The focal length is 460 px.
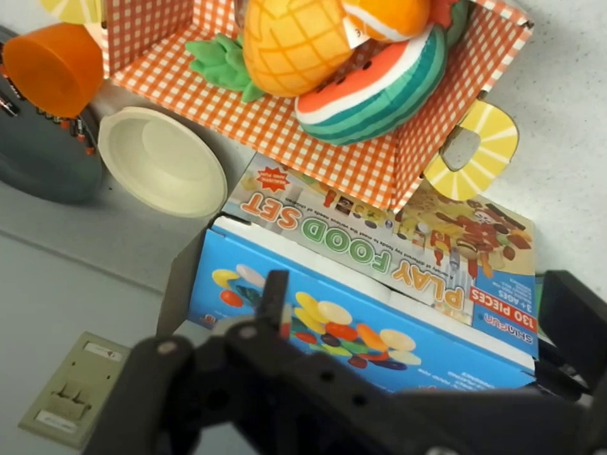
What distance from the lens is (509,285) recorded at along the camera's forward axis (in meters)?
0.399

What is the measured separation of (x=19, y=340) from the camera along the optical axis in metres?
0.544

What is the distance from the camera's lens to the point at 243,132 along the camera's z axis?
1.248 ft

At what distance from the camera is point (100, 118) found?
1.810 ft

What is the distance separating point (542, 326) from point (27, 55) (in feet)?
1.515

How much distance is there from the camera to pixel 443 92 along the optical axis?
1.097 ft

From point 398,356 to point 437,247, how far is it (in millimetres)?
100

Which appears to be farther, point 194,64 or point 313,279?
point 194,64

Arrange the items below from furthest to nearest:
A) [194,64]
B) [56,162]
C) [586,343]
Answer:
[56,162] → [194,64] → [586,343]

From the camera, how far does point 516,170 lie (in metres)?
0.428

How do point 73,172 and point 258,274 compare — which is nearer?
point 258,274

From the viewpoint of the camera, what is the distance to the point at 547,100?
373 millimetres

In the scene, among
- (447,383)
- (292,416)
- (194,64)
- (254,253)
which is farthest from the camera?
(447,383)

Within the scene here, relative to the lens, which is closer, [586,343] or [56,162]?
[586,343]

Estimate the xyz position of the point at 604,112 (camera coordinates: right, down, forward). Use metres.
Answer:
(0.242, -0.093, 0.365)

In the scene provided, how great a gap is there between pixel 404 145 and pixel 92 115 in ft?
1.228

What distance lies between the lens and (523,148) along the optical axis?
409mm

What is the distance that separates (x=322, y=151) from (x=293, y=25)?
117 millimetres

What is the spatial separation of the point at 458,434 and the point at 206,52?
1.141ft

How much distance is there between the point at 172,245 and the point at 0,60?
29.1 centimetres

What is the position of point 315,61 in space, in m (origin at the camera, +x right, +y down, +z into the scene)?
(0.008, -0.111, 0.311)

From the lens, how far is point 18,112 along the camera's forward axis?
58.2 centimetres

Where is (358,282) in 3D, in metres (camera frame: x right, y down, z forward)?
(0.042, 0.042, 0.351)
